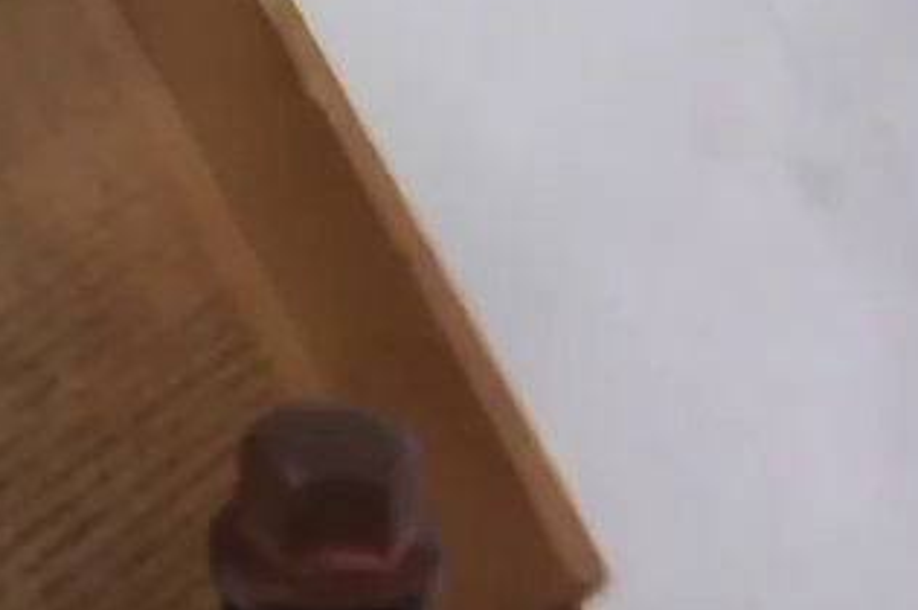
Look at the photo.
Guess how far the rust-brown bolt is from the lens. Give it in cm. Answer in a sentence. It's about 10 centimeters away.
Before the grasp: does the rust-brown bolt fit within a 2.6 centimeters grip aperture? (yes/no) Yes.
